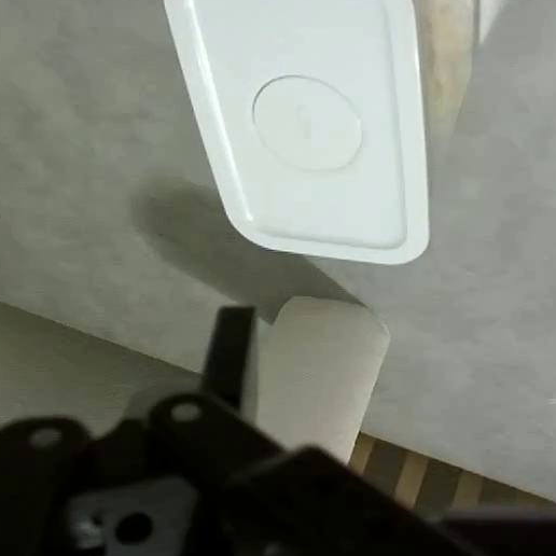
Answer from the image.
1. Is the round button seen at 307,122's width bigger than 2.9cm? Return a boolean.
True
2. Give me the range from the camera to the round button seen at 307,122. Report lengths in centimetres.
34.7cm.
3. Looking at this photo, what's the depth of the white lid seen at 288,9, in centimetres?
31.0cm.
